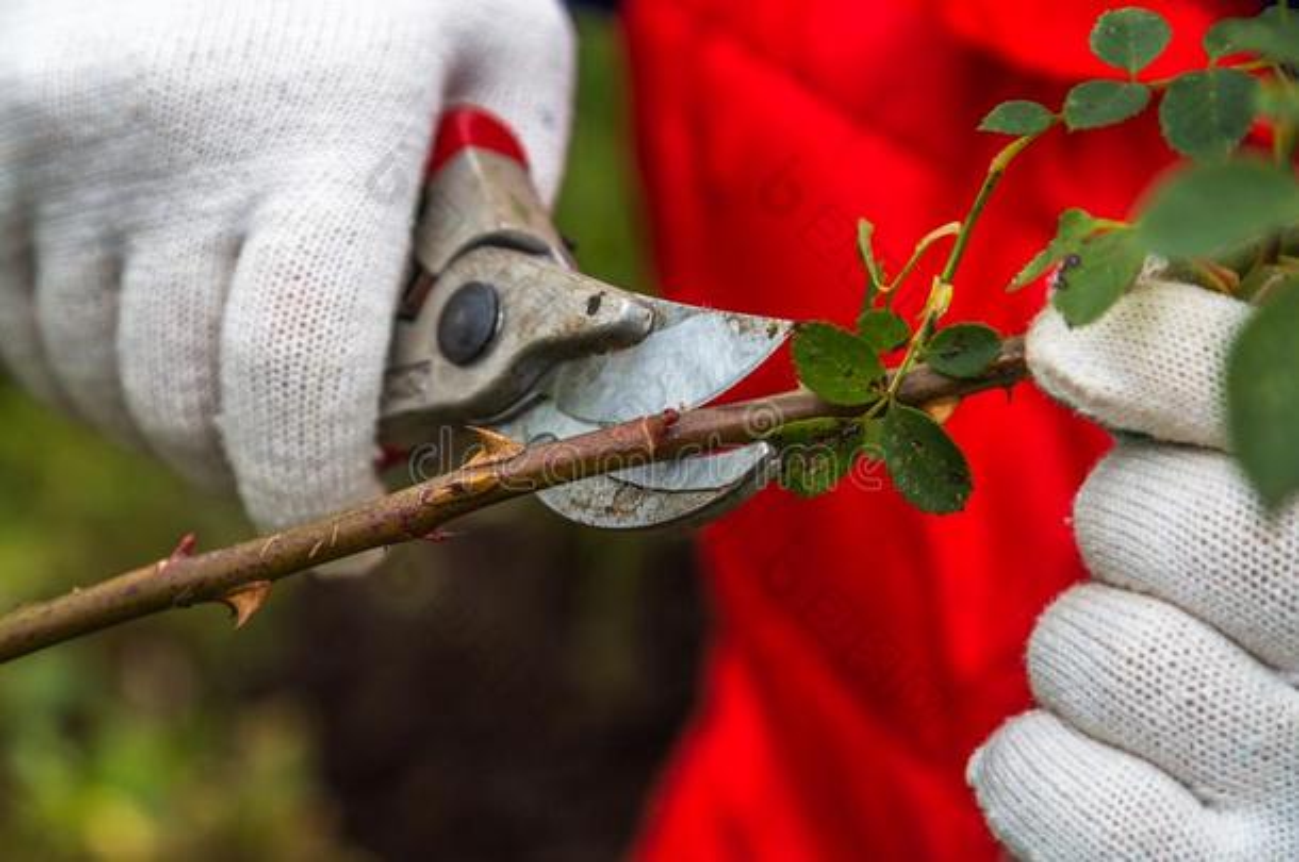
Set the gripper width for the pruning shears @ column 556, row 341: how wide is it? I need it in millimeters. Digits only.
62
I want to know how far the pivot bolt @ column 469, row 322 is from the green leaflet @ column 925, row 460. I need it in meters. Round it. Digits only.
0.14
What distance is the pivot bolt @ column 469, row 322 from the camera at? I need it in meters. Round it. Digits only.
0.60
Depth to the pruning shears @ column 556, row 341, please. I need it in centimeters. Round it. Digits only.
57
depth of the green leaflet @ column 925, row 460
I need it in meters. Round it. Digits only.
0.50
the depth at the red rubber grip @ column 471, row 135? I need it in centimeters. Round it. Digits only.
64
